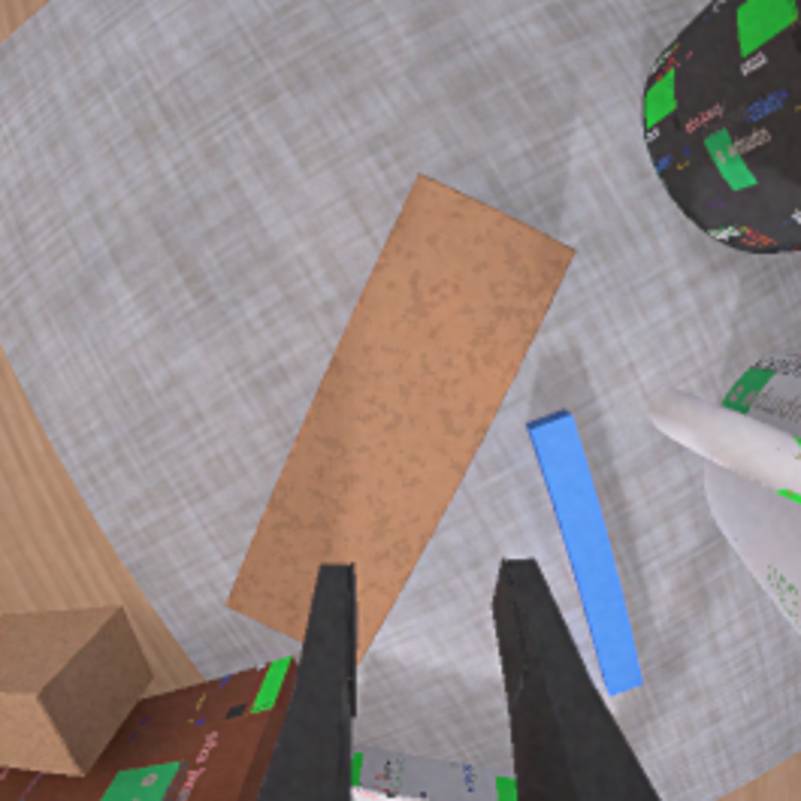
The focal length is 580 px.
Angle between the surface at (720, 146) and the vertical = 0 degrees
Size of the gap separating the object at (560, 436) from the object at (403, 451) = 14 millimetres
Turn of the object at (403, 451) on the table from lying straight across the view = 65 degrees
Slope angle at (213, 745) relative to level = 90 degrees
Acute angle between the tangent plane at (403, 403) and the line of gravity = 90 degrees
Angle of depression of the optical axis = 80 degrees
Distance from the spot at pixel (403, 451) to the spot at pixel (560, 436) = 46 millimetres
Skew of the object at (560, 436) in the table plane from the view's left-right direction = 69 degrees
